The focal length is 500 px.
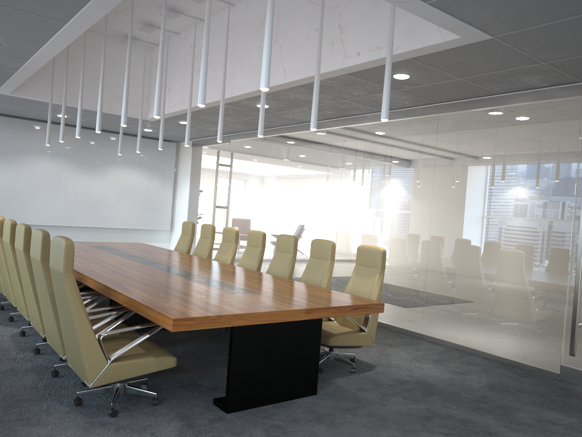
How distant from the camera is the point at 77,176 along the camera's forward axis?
12.8 metres

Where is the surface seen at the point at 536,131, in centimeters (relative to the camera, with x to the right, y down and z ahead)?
(308, -109, 631)

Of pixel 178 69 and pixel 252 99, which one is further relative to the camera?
pixel 178 69

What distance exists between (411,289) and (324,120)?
360cm

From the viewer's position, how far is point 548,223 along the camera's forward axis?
6138mm

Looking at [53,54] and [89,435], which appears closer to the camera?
[89,435]

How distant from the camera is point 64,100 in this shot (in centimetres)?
847

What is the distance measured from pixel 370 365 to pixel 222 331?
86.5 inches

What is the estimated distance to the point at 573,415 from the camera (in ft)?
15.9

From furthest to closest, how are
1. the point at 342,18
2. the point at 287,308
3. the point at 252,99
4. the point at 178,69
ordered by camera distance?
the point at 178,69
the point at 252,99
the point at 342,18
the point at 287,308

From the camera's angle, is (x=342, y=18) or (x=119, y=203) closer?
(x=342, y=18)

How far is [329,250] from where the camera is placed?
6597 mm

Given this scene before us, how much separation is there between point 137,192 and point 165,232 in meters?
1.47

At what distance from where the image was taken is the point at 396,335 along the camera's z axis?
7633 millimetres

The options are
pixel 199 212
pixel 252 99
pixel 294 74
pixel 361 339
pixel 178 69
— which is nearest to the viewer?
pixel 361 339

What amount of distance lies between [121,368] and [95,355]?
24 centimetres

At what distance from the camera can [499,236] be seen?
261 inches

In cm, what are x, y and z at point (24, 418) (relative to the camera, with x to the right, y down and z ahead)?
(-205, 154, 388)

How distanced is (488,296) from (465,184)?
156 centimetres

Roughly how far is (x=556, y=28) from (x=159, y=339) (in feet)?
18.0

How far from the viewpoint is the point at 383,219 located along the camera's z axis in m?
8.21

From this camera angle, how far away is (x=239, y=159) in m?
11.8

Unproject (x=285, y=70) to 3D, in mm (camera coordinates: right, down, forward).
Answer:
(-74, -2017, 6895)
